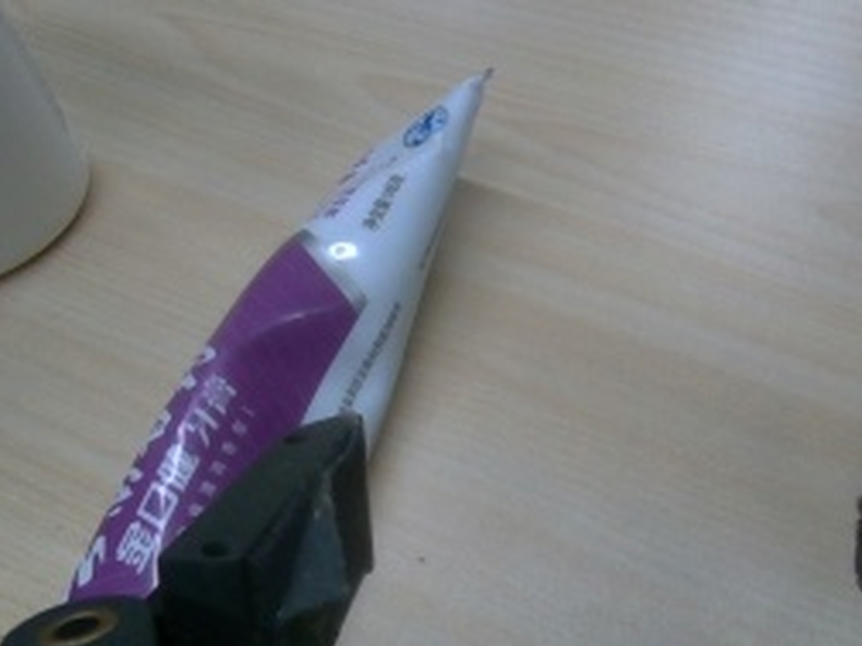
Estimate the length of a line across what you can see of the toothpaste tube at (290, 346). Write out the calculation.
Actual size ≈ 3.6 cm
Edge pixels: (233, 306), (384, 412)
Apparent size = √((384 − 233)² + (412 − 306)²) = 184 px
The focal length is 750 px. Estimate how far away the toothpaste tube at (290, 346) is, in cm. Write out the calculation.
Distance from the camera = focal length × actual size ÷ apparent size = 750 × 3.6 ÷ 184 = 14.7 cm
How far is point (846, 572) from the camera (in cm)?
14.4
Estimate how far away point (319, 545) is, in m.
0.080
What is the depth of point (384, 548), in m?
0.147
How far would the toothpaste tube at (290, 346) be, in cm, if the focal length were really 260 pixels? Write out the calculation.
Distance from the camera = focal length × actual size ÷ apparent size = 260 × 3.6 ÷ 184 = 5.1 cm
